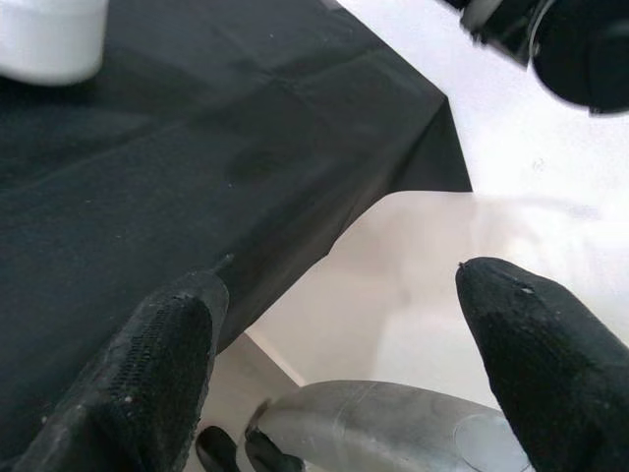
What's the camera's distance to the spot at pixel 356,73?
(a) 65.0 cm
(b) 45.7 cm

b

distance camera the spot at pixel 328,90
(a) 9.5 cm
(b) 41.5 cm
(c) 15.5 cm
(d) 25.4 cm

b

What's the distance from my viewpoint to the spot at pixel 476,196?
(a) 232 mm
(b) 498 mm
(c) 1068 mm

b

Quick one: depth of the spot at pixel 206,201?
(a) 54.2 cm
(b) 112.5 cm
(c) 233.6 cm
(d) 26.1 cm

d

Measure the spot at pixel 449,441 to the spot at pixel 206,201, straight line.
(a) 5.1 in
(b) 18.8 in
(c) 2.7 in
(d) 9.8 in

d

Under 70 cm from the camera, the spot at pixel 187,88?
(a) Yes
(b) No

a

